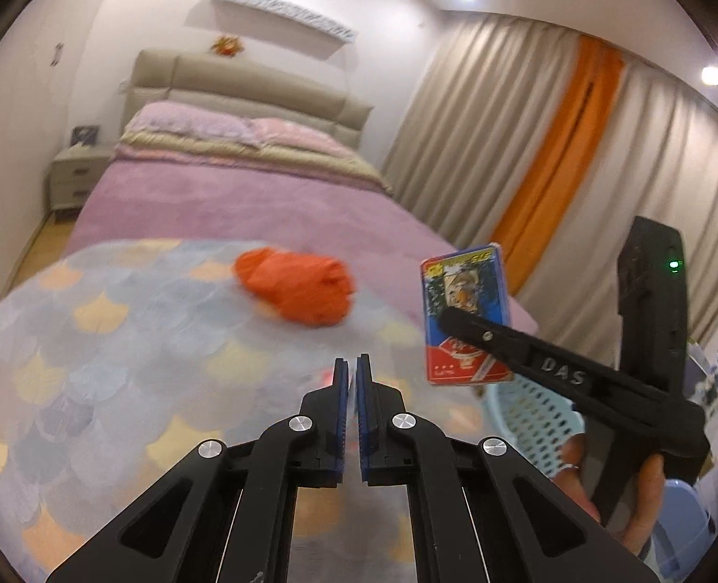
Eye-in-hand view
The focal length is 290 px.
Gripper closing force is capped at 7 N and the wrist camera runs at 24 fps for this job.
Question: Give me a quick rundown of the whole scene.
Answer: It's a bedroom with a pink-covered bed, a padded headboard and long beige curtains with an orange strip. In front is a surface with a scale-patterned cover holding a crumpled orange item, and a black gripper reaches in from the bottom. On the right, a hand holds another black device next to a blue and red card box.

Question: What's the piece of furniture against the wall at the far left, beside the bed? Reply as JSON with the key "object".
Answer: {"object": "nightstand"}

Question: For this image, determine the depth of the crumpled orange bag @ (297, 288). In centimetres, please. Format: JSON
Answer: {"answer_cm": 28.1}

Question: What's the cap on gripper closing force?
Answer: 7 N

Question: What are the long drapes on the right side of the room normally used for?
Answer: Covering a window, blocking light

